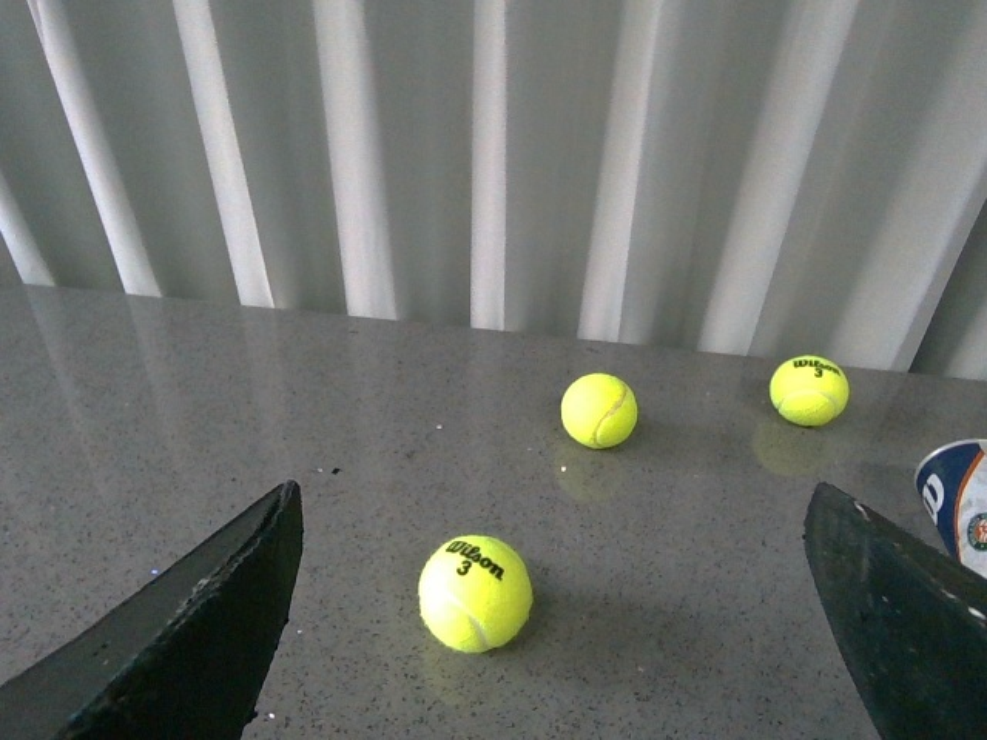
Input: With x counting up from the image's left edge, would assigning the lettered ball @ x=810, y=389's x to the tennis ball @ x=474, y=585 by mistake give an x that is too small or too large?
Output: Too large
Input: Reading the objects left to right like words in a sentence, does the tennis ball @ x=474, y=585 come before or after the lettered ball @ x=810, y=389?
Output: Before
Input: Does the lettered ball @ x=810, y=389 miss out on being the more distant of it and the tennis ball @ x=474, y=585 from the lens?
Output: No
